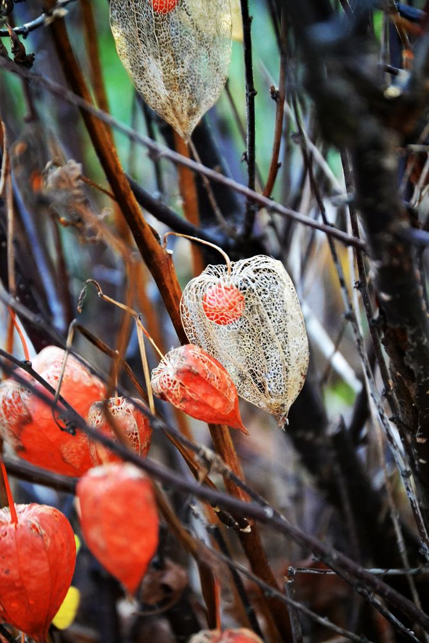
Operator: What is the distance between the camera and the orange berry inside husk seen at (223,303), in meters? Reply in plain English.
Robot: From where the picture was taken, the orange berry inside husk seen at (223,303) is about 0.30 meters away.
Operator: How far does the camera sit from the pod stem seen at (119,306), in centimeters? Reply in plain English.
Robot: The pod stem seen at (119,306) appears at a camera distance of 27 centimeters.
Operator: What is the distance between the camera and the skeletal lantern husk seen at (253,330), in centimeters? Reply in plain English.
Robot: The range from the camera to the skeletal lantern husk seen at (253,330) is 32 centimeters.
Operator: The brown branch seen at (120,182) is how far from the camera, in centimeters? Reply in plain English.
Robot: The distance between the lens and the brown branch seen at (120,182) is 30 centimeters.
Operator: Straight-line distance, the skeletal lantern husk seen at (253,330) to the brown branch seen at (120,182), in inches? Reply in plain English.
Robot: In the real scene, the skeletal lantern husk seen at (253,330) and the brown branch seen at (120,182) are separated by 3 inches, point to point.
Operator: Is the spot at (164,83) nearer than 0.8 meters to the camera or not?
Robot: Yes
